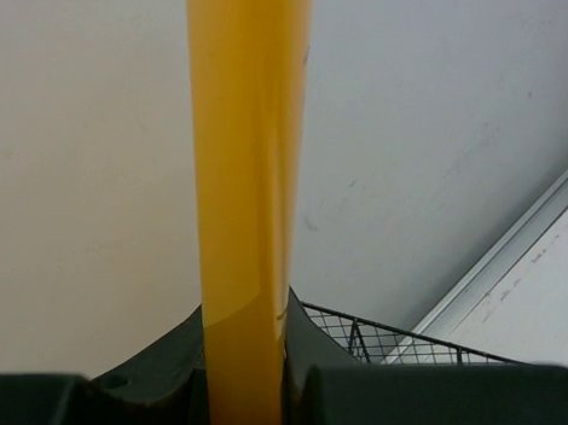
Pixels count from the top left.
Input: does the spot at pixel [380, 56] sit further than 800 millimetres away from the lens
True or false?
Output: False.
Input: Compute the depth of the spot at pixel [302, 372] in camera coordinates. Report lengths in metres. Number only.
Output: 0.077
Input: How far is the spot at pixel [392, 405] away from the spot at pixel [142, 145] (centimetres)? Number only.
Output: 33.7
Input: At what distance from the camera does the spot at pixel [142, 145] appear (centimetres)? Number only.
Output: 34.4
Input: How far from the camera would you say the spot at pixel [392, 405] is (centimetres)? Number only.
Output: 3.2
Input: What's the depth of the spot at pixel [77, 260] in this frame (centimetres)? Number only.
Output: 33.5
